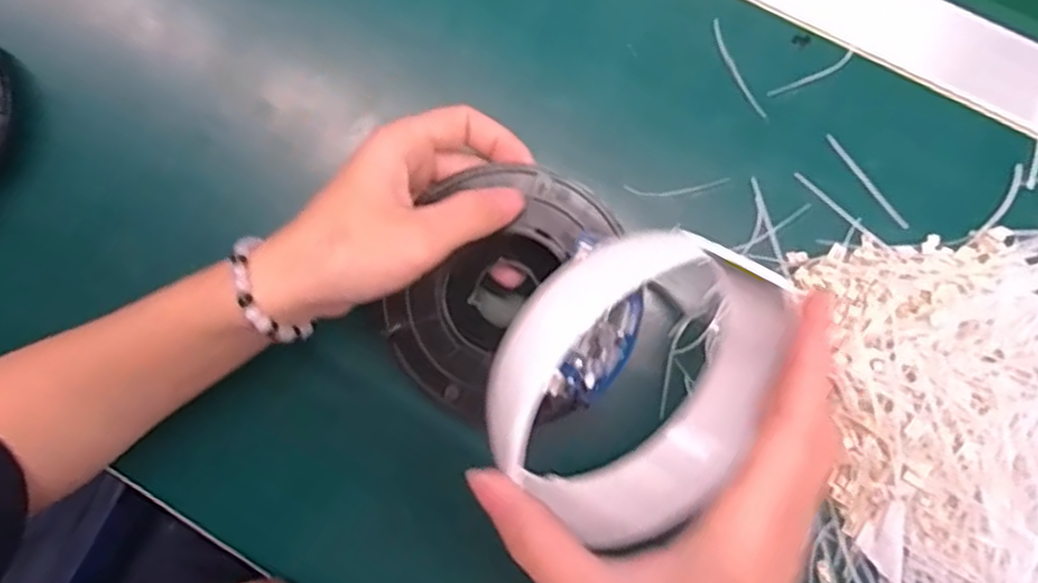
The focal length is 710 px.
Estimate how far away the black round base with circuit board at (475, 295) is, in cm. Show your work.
Opposite edges: (380, 305), (644, 304)
Physical span ≈ 10.5 cm
Apparent span = √((644 − 380)² + (305 − 304)²) = 264 px
Distance from the camera = focal length × physical span / apparent span = 710 × 10.5 / 264 = 28.2 cm
